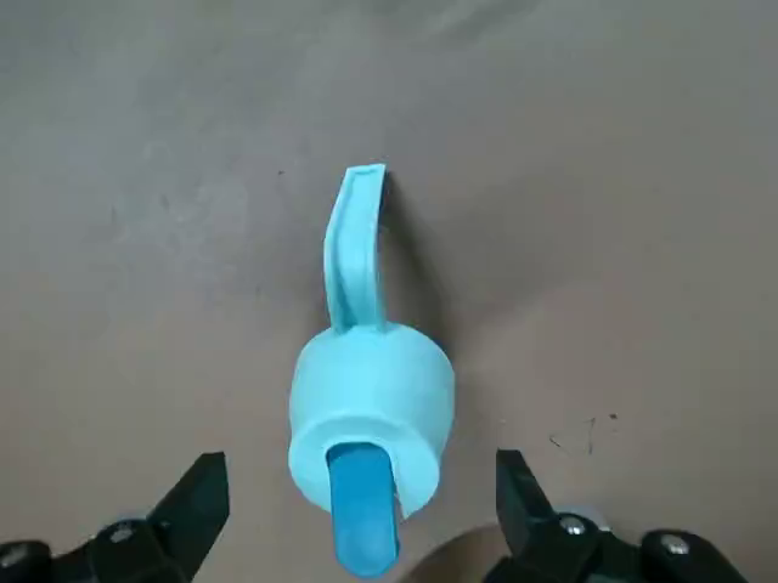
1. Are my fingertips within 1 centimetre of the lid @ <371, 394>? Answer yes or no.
No
